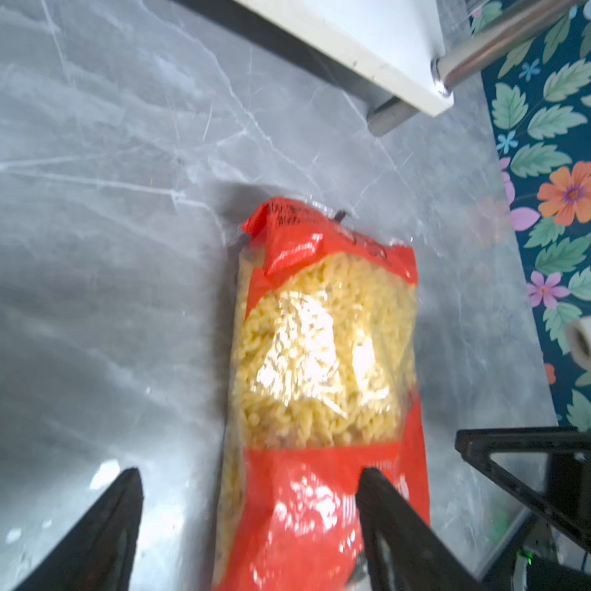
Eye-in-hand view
From the tips of the fingers, how far is it to the bag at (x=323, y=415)? Something like 85 mm.
